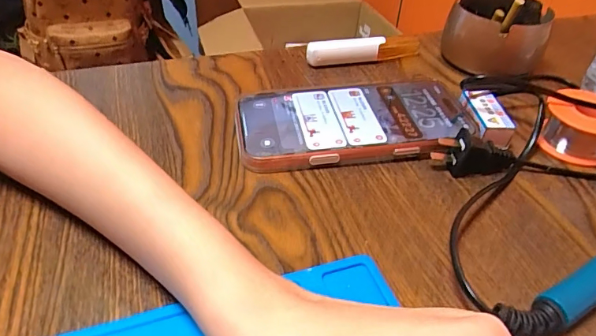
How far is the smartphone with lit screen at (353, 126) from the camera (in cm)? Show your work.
Edges: (236, 135), (462, 113)
Actual span parallel to the image plane ~ 16.3 cm
Span in pixels = sqrt((462 - 236)**2 + (135 - 113)**2) = 227 px
Focal length ~ 450 px
Depth = focal length * actual span / span in pixels = 450 * 16.3 / 227 = 32.3 cm
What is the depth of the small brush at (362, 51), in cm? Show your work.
Edges: (306, 55), (419, 45)
Actual span parallel to the image plane ~ 10.1 cm
Span in pixels = sqrt((419 - 306)**2 + (55 - 45)**2) = 113 px
Depth = focal length * actual span / span in pixels = 450 * 10.1 / 113 = 40.2 cm
